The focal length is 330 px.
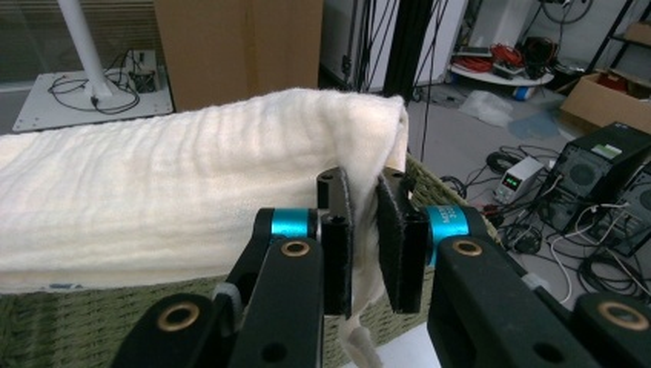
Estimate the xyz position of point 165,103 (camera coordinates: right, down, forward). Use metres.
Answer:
(-0.861, -0.431, 1.788)

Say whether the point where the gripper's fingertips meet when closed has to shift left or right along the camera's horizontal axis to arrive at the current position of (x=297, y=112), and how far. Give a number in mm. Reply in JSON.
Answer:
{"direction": "left", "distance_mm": 20}

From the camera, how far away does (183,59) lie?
4.987 feet

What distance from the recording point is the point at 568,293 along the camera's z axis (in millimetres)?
1154

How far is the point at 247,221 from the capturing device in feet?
0.476

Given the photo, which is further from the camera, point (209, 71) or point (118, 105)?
point (118, 105)

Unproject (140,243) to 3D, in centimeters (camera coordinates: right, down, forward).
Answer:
(-7.8, 2.5, 13.9)

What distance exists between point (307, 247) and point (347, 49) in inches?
83.62

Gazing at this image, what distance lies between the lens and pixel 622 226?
49.17 inches

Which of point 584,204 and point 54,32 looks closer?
point 584,204

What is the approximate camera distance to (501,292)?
5.5 cm

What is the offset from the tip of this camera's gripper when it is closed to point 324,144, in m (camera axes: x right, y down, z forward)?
(-0.009, -0.022, 0.018)

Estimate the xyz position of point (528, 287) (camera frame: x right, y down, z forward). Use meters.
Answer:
(0.035, 0.018, 0.057)

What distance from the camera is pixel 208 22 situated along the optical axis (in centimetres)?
144.9

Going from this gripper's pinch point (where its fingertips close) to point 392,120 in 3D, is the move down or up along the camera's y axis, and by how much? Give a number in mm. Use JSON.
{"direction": "up", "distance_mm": 28}

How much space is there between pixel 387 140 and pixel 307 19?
5.425 ft

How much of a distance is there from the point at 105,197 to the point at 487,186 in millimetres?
1705

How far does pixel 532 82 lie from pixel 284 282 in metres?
2.820

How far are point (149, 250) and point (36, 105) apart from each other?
2149 millimetres

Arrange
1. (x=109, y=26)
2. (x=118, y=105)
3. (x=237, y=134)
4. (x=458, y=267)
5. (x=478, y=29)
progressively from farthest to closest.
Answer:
(x=478, y=29) > (x=109, y=26) > (x=118, y=105) > (x=237, y=134) > (x=458, y=267)

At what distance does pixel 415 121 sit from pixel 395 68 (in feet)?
3.044

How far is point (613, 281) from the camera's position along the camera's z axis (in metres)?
1.197

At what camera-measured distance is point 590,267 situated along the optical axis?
4.057 ft

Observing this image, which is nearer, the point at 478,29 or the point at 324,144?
the point at 324,144

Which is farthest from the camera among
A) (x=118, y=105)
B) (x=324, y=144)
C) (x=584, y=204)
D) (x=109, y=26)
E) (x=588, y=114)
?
(x=109, y=26)

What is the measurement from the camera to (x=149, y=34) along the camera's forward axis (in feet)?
7.502

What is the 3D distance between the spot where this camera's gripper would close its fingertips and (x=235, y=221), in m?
0.058
